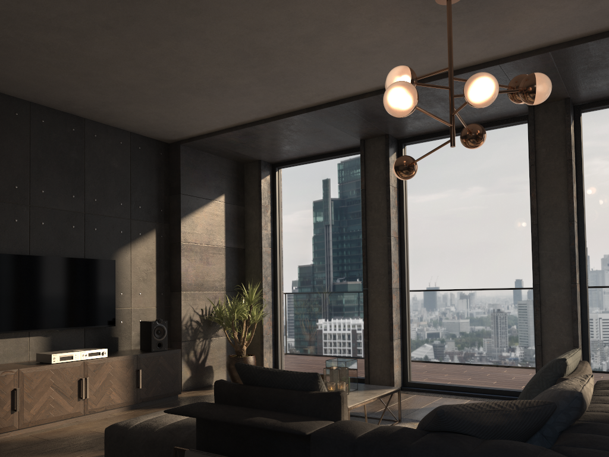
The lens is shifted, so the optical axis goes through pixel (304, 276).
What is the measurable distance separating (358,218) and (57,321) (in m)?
3.66

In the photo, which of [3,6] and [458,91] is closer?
[3,6]

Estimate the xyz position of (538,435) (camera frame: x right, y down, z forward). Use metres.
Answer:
(0.96, 0.65, 2.15)

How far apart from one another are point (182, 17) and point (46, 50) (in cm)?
124

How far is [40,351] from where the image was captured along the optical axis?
5.10 m

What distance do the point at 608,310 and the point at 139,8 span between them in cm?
487

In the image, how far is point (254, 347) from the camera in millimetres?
7250

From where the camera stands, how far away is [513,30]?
12.7 ft

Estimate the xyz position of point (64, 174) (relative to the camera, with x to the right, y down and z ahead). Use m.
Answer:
(-2.45, -1.04, 5.37)

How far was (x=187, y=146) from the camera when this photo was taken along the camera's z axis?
21.4 feet

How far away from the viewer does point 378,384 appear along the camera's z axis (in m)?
6.19

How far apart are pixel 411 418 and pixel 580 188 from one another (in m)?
2.84

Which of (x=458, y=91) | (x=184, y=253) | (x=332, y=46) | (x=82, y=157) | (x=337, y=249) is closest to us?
(x=332, y=46)

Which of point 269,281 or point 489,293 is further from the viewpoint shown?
point 269,281

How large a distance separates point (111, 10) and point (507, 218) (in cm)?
426

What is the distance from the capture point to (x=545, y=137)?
5.23 m

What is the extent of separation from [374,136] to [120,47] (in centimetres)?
315

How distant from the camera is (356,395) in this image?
13.9ft

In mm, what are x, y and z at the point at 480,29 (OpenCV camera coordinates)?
(1288, -1811, 3850)

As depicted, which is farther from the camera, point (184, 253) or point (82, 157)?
point (184, 253)

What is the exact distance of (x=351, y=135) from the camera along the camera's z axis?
6.21m

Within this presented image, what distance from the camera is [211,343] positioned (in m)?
6.77

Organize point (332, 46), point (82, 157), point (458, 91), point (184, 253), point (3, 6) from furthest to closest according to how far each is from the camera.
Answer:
1. point (184, 253)
2. point (82, 157)
3. point (458, 91)
4. point (332, 46)
5. point (3, 6)
